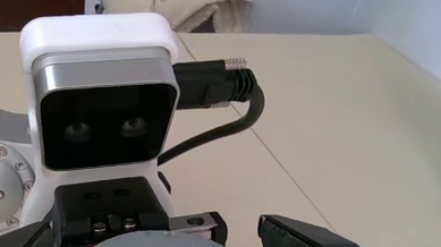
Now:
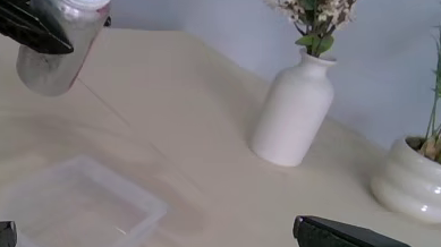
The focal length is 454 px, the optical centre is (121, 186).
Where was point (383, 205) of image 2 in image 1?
out of view
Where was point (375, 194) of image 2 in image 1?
out of view
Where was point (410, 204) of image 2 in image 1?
out of view
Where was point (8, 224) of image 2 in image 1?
on the gripper
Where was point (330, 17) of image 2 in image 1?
out of view
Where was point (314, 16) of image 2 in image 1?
out of view
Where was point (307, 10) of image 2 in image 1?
out of view
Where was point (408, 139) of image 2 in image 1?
out of view
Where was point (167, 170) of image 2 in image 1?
out of view
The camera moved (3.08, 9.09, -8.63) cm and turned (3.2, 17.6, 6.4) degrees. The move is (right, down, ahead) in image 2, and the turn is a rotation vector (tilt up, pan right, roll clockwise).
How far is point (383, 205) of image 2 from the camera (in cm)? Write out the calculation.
Same point in image 1: out of view, so can't triangulate
Depth by eye ≈ 56.4 cm
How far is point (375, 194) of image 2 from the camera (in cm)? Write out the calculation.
Same point in image 1: out of view, so can't triangulate
Depth by eye ≈ 57.2 cm
